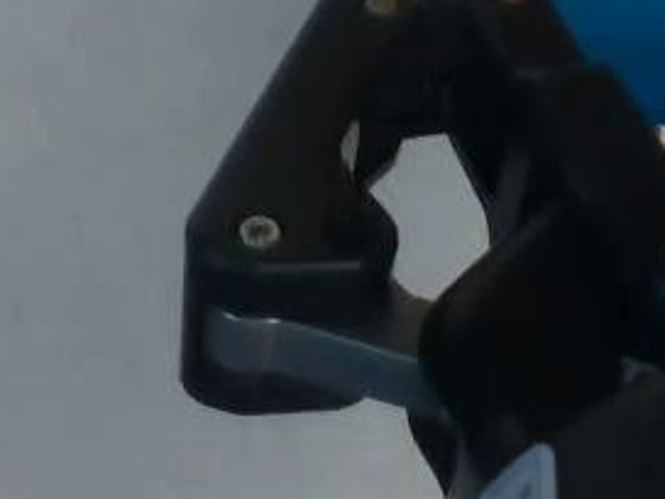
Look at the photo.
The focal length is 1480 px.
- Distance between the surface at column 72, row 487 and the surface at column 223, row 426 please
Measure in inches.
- approximately 2.4 in
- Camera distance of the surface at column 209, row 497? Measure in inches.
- approximately 21.7 in
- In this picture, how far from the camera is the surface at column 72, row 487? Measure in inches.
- approximately 21.5 in
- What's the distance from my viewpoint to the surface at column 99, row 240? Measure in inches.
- approximately 18.6 in
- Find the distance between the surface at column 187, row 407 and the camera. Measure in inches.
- approximately 20.5 in
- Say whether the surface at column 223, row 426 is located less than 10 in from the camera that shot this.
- no
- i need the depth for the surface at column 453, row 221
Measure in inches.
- approximately 18.4 in
